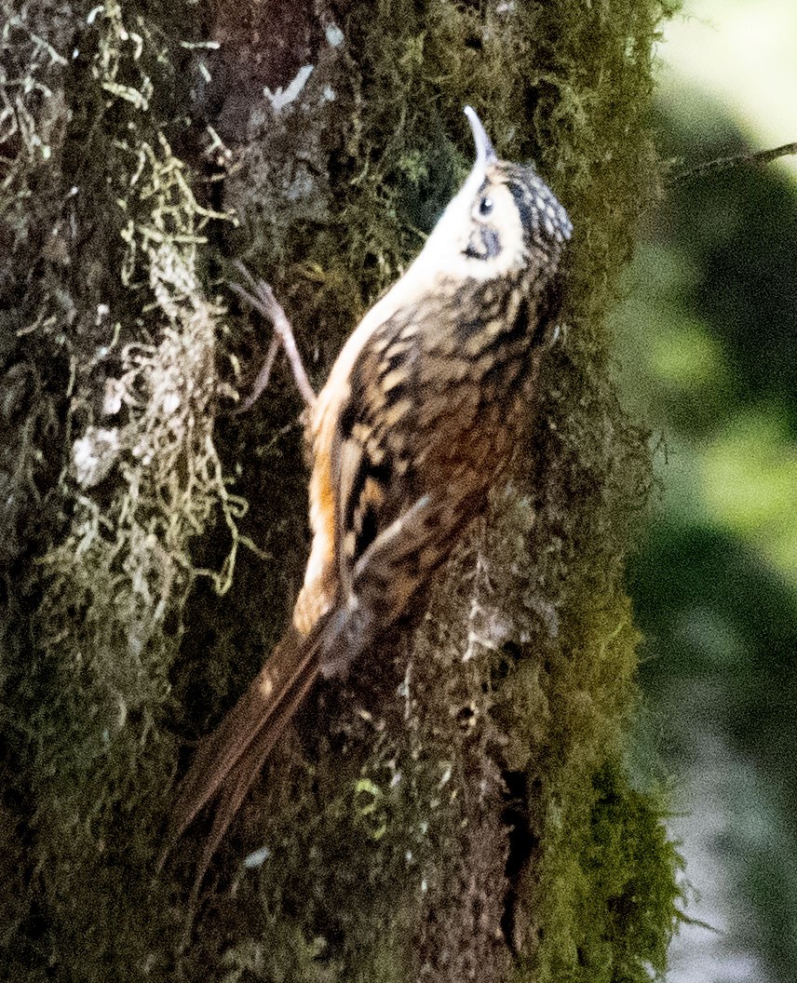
In this image, the depth of the point at (x=319, y=11) is roughly 22.4cm.
The estimated depth of the bird seen at (x=403, y=454) from the camera is 22.2cm.
The point at (x=396, y=117) sits 23.3cm from the camera.
